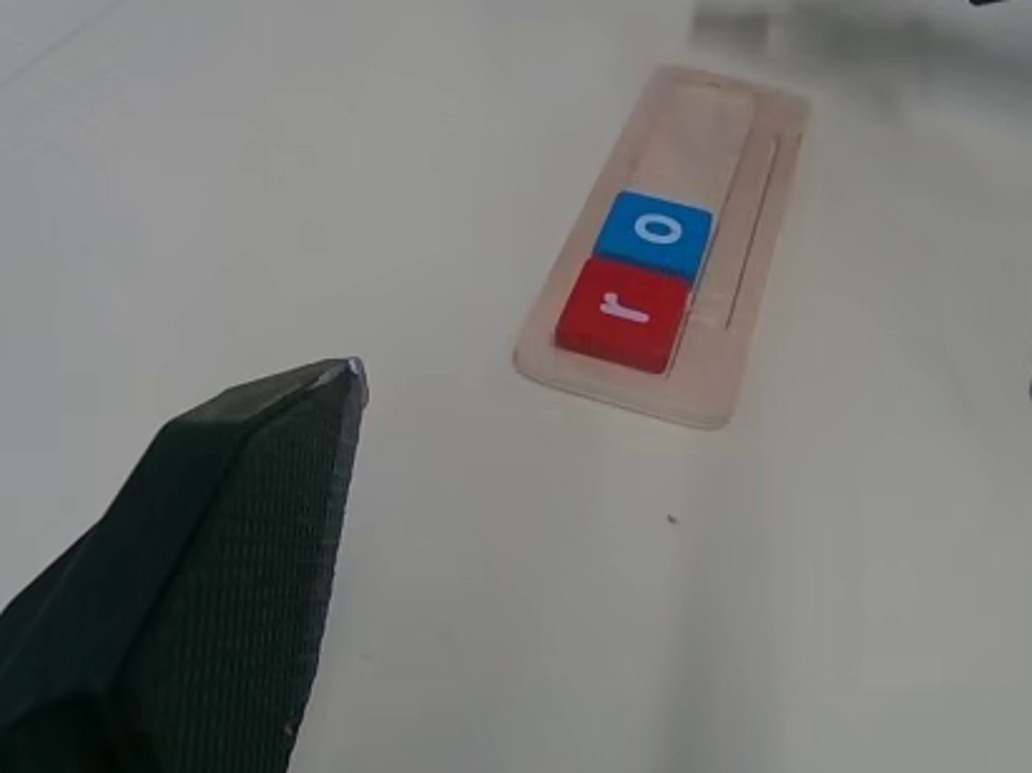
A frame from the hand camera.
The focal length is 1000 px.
### Looking at the small blue block located at (651,232), how wide is it? Reply in plain English.
The physical width of the small blue block located at (651,232) comes out to 3.1 centimetres.

